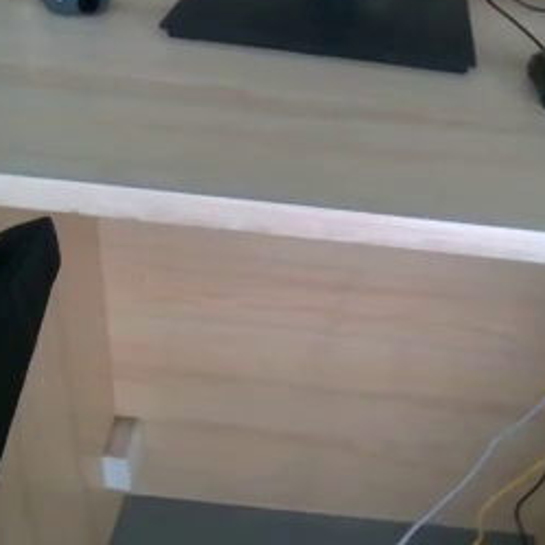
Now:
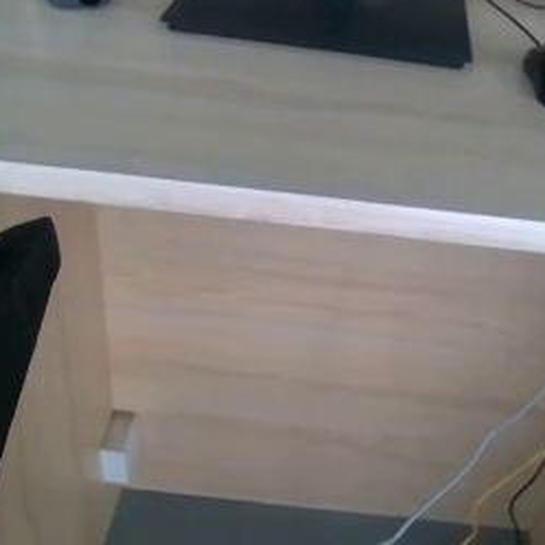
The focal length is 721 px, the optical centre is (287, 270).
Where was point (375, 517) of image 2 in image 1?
[379, 522]
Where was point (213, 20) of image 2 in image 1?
[213, 27]
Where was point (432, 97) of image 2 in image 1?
[437, 104]
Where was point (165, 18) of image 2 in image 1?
[164, 25]
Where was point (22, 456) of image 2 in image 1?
[24, 465]
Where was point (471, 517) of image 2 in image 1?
[477, 522]
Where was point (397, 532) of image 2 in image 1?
[402, 538]
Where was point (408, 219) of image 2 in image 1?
[415, 231]
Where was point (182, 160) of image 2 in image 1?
[184, 172]
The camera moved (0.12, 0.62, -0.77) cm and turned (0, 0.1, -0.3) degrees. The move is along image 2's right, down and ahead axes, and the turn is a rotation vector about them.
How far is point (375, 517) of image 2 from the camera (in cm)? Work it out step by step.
In image 1: (379, 522)
Lens distortion: small
Corrected for the turn = (379, 522) rotated by (0, -0.1, 0.3) degrees = (376, 522)
Disparity in y = 522 - 517 = 5 px, too small to triangulate
Depth ≈ 123.1 cm
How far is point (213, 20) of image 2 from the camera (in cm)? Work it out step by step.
In image 1: (213, 27)
Lens distortion: small
Corrected for the turn = (213, 27) rotated by (0, -0.1, 0.3) degrees = (213, 27)
Disparity in y = 27 - 20 = 7 px, too small to triangulate
Depth ≈ 51.5 cm
